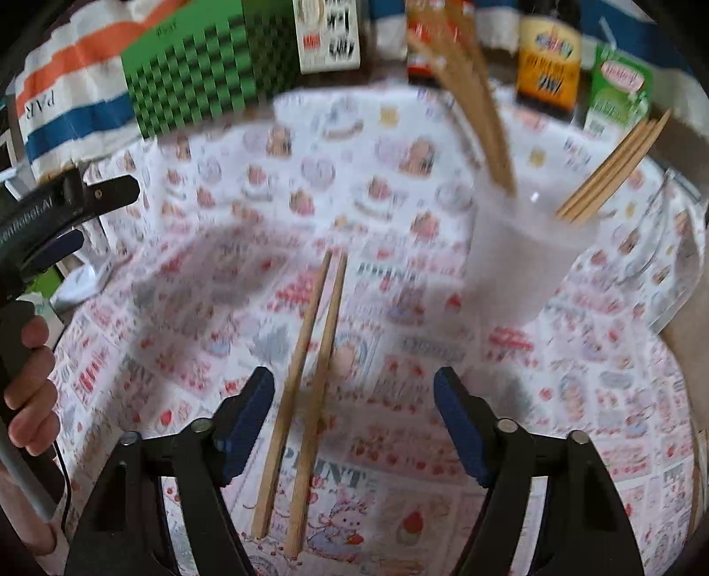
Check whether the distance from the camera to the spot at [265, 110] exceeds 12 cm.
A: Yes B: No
A

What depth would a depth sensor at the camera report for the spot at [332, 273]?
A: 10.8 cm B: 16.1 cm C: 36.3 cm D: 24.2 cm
D

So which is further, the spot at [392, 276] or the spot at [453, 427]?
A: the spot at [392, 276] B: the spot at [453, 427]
A

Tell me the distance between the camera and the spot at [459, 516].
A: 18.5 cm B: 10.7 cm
B

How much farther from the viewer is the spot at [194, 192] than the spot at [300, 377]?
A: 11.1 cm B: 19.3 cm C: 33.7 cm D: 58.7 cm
A

